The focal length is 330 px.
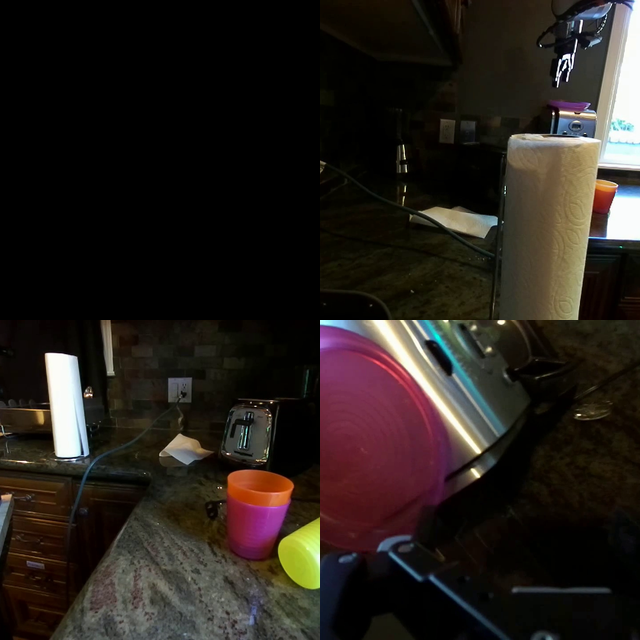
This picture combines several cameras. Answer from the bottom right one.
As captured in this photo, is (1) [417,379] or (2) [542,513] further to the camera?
(2) [542,513]

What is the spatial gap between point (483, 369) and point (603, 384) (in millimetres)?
312

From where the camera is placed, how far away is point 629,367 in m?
0.502

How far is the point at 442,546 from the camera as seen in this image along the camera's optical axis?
1.512 feet

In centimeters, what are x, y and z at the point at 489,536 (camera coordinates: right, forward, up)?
(1.6, 56.5, -9.8)

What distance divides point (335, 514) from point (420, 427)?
107 mm

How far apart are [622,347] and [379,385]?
0.402m

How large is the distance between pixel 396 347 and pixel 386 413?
0.162 ft

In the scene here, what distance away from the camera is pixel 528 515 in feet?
2.166

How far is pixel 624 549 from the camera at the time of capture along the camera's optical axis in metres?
0.150

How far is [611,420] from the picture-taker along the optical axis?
540 millimetres

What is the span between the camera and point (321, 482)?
0.260m

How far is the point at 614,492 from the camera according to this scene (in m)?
0.590

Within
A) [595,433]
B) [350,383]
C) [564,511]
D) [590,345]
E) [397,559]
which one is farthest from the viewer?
[564,511]

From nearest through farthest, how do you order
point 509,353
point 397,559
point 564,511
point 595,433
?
point 397,559 < point 509,353 < point 595,433 < point 564,511

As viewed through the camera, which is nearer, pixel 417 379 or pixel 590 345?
pixel 417 379

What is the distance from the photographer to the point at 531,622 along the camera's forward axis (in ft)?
0.243

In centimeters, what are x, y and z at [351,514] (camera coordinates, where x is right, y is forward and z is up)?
(-10.7, 26.5, -2.9)

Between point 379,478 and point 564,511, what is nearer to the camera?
point 379,478

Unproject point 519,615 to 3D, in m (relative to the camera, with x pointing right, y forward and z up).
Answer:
(0.009, 0.076, -0.031)

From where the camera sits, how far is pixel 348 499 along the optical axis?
0.858 feet

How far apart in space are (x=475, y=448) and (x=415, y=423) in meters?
0.050

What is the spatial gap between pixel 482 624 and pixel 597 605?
1.40 inches
